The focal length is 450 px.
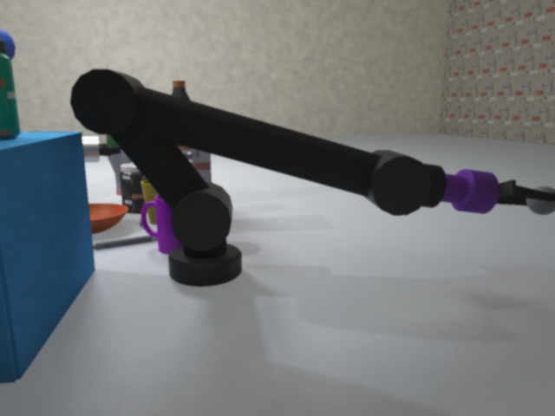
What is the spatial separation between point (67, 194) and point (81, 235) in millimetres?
82

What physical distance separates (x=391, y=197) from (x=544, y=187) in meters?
0.269

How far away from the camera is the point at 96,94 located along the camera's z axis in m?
0.573

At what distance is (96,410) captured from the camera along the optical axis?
1.245ft

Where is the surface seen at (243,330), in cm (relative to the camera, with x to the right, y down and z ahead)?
(-4.0, 14.2, 51.4)

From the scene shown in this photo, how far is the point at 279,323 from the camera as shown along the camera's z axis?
0.530 meters

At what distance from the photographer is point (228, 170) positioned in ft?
5.803

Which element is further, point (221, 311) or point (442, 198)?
point (442, 198)

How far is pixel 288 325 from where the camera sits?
0.526 m

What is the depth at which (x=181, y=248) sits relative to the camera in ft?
2.286

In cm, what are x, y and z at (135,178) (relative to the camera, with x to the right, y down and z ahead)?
(-33.0, -6.8, 103.6)

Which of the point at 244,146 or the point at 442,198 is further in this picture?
the point at 442,198

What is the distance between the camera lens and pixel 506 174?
5.455 feet

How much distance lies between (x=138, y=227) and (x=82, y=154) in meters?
0.315

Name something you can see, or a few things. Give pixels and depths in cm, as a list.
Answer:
- ball (542, 204): 68.6 cm
- marker (124, 242): 81.4 cm

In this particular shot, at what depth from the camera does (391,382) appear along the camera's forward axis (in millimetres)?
418

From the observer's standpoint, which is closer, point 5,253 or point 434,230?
point 5,253

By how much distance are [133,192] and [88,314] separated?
1.728ft
